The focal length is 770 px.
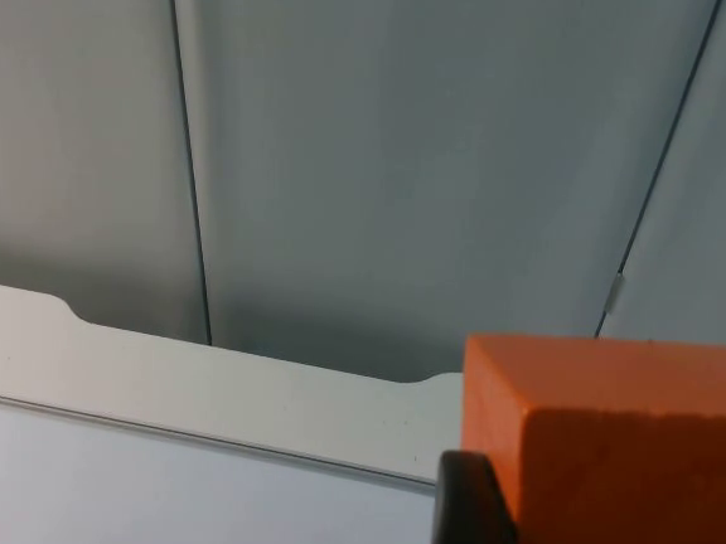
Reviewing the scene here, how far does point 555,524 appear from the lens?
0.295 feet

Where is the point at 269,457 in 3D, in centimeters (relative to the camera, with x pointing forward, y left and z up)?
(65.8, 8.1, -16.1)

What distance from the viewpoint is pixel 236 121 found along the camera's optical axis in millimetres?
672

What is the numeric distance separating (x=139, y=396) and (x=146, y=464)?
85mm

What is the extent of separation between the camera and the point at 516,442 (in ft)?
0.30

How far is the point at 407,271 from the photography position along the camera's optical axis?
732mm

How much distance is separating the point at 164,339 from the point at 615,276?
17.17 inches

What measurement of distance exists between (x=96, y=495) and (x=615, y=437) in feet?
1.98

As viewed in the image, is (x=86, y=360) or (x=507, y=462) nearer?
(x=507, y=462)

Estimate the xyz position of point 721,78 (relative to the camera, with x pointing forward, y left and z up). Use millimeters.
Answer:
(561, -255, 137)

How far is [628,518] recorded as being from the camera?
3.52 inches

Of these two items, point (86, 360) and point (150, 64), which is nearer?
point (150, 64)

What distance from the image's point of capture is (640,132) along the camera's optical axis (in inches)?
23.57

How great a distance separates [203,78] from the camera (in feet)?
2.14

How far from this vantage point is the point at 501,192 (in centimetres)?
65.7

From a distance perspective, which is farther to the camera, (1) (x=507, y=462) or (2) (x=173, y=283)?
(2) (x=173, y=283)

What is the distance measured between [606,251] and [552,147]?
0.366ft
